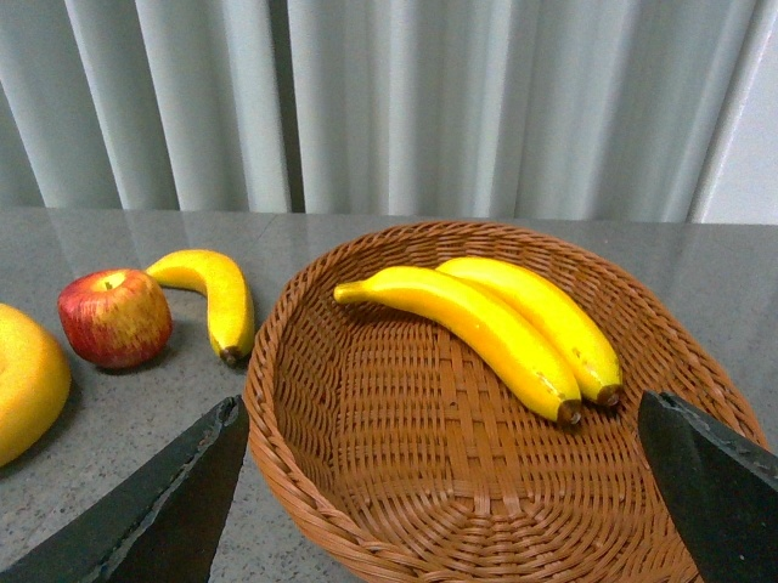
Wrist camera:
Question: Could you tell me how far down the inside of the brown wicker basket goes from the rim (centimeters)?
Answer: 5.6 centimetres

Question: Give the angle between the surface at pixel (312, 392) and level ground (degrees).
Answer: 53 deg

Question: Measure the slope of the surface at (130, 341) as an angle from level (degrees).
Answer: 89 deg

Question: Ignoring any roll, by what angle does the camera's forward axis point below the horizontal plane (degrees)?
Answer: 29 deg

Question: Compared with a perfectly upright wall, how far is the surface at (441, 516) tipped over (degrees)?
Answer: 87 deg

